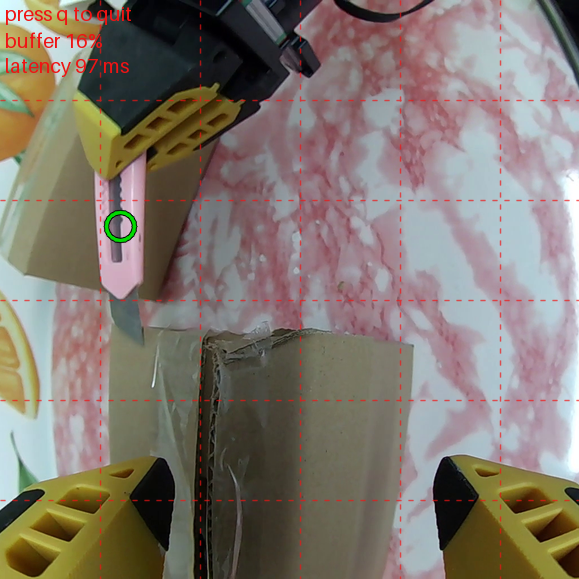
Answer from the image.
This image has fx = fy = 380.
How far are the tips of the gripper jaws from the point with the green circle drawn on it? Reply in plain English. I'd put it at 12.0 cm.
